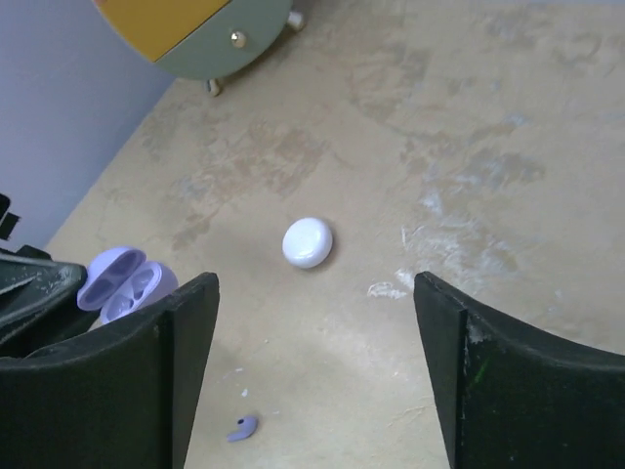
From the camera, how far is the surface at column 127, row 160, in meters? 0.613
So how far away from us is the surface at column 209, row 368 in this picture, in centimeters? 36.8
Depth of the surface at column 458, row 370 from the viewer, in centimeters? 10.2
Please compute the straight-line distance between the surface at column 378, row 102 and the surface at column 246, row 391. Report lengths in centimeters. 32.2
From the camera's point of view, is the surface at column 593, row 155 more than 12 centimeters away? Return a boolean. true
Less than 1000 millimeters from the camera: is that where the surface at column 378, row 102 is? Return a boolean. true
